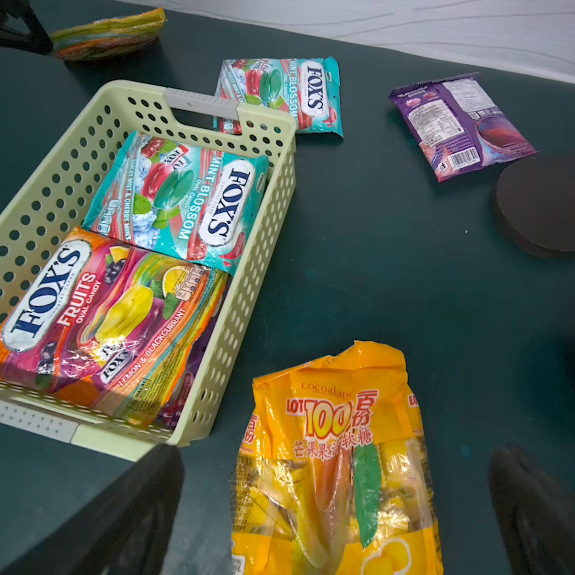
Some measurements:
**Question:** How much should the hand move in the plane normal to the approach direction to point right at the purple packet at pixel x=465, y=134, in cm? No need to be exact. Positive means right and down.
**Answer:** (17, -6)

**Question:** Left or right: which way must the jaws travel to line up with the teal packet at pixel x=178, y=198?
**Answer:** left

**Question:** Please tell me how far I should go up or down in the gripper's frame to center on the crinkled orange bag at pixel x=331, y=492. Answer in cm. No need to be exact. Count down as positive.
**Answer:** 14

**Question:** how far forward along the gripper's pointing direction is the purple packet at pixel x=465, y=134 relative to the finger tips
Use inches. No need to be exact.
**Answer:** 15

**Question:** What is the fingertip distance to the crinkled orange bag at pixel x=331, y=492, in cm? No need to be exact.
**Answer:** 16

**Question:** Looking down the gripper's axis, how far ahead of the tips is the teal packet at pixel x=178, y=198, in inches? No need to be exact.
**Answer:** 11

